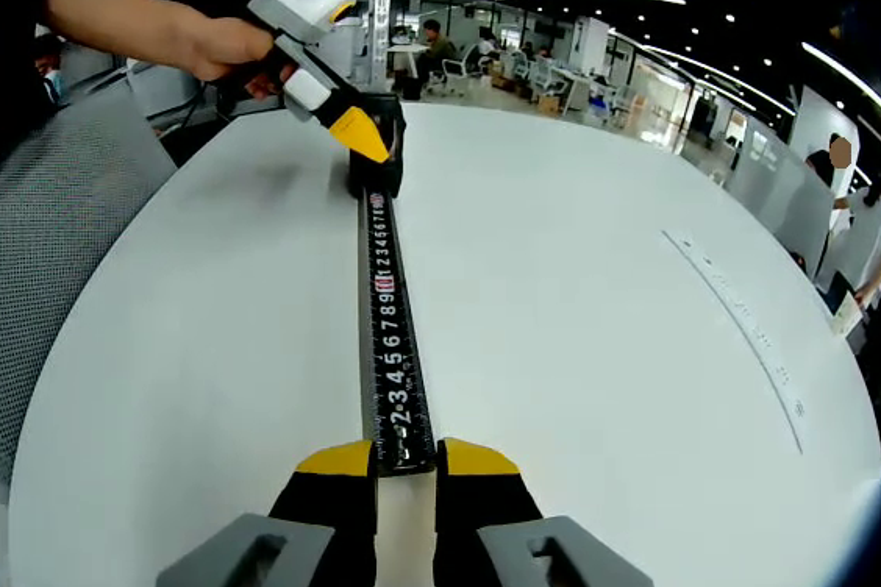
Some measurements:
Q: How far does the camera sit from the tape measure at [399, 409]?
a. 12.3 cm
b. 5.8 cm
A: a.
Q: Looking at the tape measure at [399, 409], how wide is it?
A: 2.4 cm
